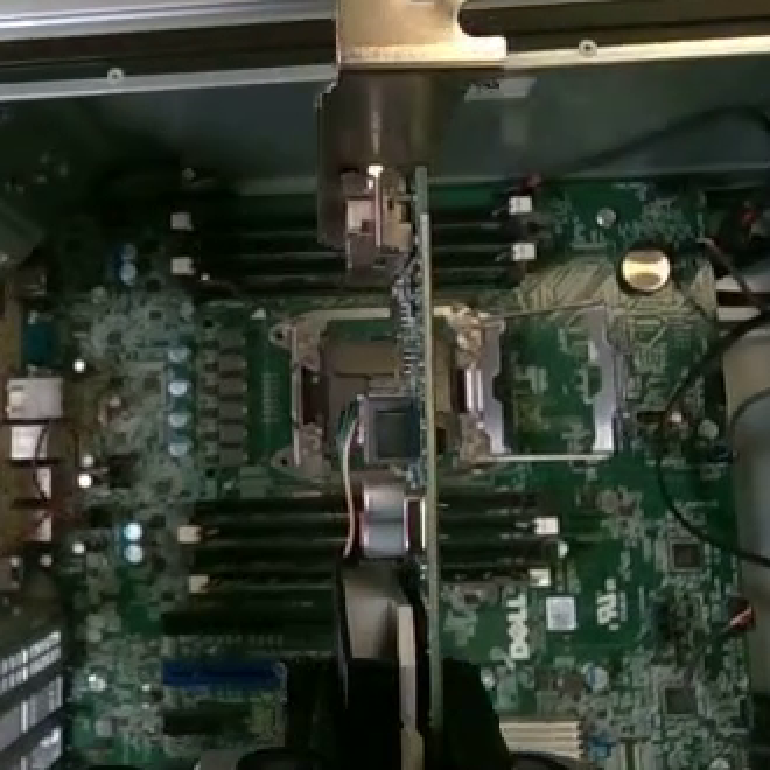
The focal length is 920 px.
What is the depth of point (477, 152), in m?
0.372
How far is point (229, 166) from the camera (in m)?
0.384
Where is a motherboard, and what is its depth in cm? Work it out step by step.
Position in the image: (229, 374)
Edge pixels: (12, 493), (731, 493)
Size in the image = 731 - 12 = 719 px
Physical size ≈ 30.5 cm
Depth = focal length · physical size / size in the image = 920 · 30.5 / 719 = 39.0 cm
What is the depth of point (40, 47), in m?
0.275
